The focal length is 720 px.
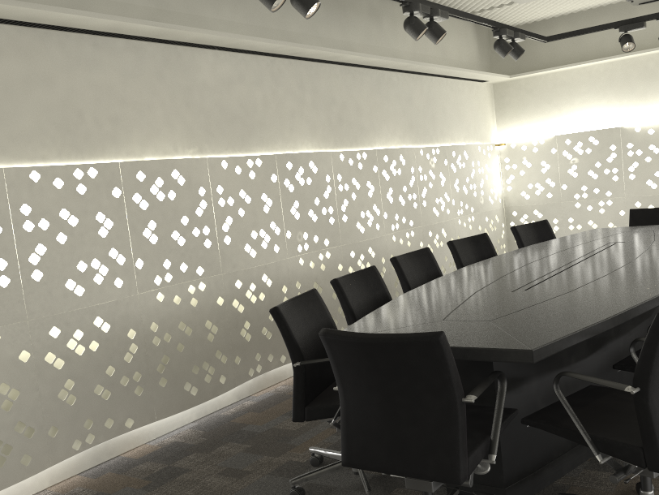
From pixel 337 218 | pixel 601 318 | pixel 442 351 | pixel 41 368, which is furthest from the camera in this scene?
pixel 337 218

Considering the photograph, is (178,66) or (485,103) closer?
(178,66)

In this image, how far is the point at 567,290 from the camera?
2.86m

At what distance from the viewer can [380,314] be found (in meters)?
2.83

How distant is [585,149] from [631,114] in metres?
0.51

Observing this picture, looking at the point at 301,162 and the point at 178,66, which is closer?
the point at 178,66

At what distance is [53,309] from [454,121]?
4467 millimetres

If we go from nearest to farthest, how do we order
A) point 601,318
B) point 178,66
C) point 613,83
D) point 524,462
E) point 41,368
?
point 601,318, point 524,462, point 41,368, point 178,66, point 613,83

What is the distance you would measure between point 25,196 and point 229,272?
1.27 meters

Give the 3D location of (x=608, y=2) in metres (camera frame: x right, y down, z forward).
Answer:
(2.45, -2.15, 6.32)

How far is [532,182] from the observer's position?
7.19m

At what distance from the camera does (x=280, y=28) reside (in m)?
4.65

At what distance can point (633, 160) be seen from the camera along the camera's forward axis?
260 inches

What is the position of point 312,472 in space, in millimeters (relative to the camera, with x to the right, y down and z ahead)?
(-66, 875, 2783)

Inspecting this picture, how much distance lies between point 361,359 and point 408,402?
18 centimetres

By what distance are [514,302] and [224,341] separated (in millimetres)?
1844

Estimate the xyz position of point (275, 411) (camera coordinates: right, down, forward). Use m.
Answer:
(-0.30, 0.89, 3.91)

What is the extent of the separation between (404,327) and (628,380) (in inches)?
48.9

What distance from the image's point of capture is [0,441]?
9.89 ft

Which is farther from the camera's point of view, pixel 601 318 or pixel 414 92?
pixel 414 92

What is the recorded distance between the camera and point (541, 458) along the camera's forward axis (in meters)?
2.60

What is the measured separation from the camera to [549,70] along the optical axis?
22.5 feet

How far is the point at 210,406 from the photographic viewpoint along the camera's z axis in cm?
400
